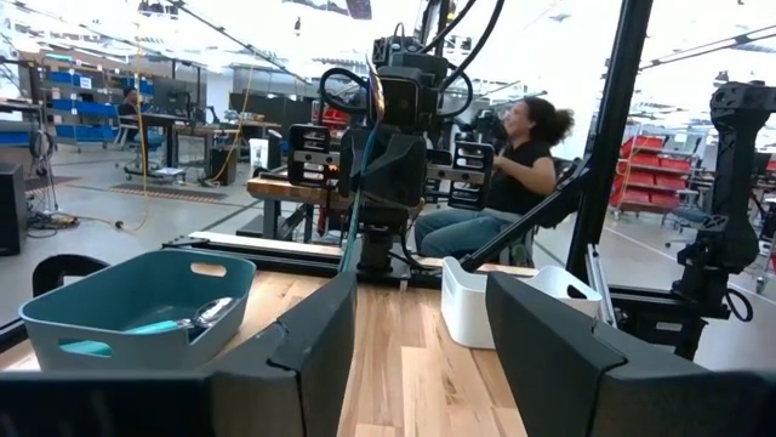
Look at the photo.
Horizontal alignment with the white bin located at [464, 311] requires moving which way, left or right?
right
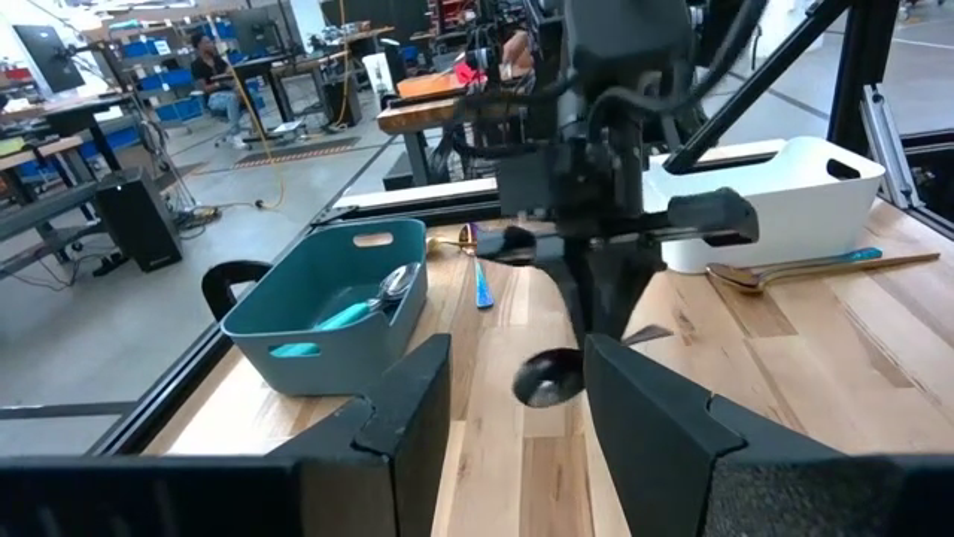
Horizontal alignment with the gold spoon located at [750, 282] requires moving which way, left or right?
right
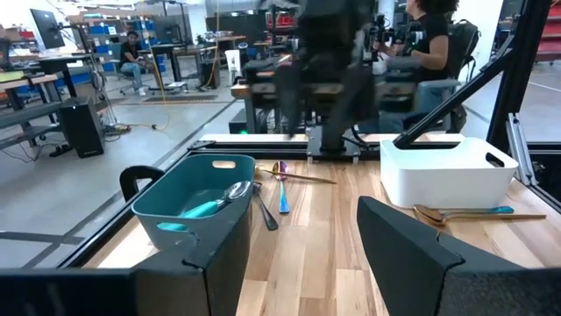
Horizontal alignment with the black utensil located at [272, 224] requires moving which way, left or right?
left
